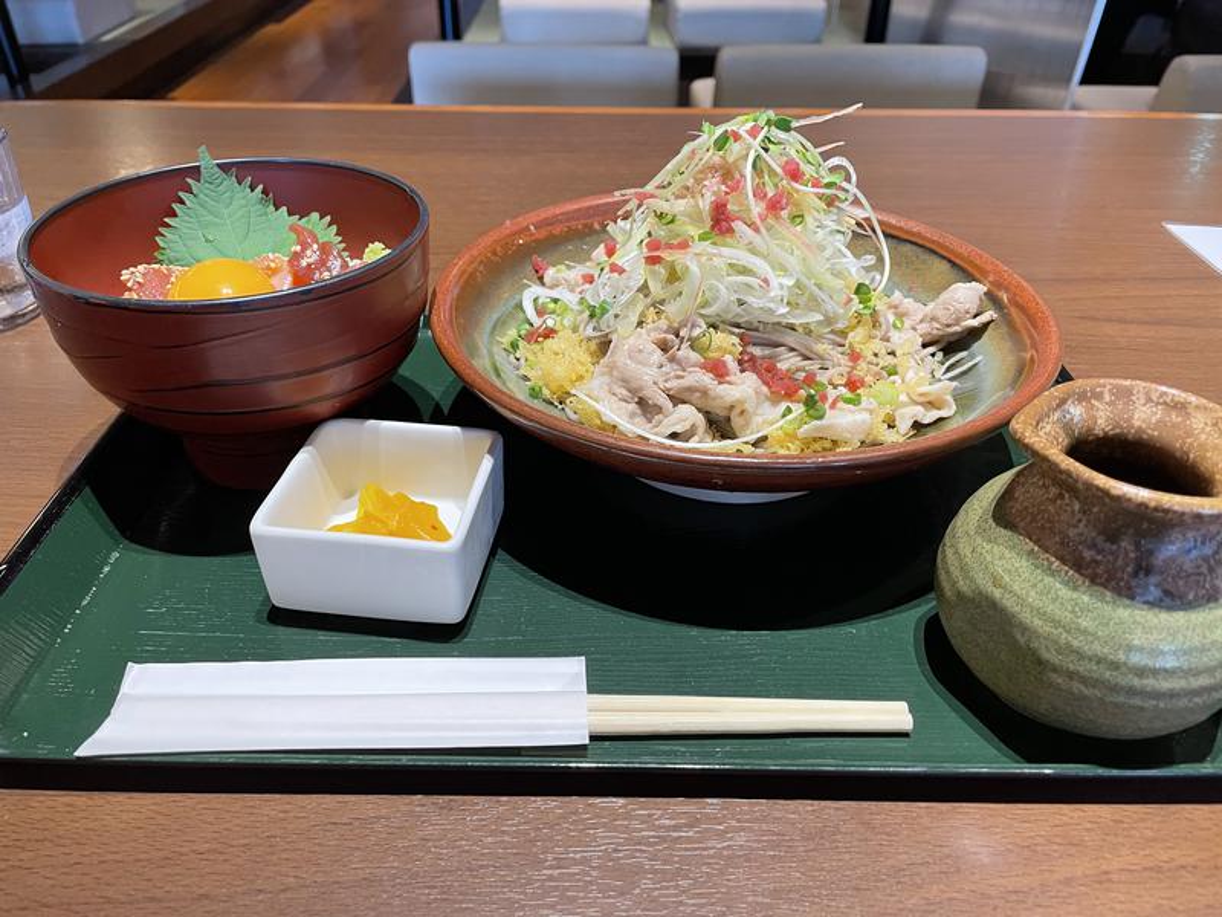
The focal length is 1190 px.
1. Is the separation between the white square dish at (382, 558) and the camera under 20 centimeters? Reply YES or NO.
NO
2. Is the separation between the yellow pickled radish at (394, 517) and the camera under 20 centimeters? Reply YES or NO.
NO
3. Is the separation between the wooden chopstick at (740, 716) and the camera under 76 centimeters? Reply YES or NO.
YES
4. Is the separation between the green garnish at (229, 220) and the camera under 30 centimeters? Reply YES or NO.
NO
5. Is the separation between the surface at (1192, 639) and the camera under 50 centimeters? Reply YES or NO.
YES
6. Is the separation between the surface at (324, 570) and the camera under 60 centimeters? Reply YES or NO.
YES
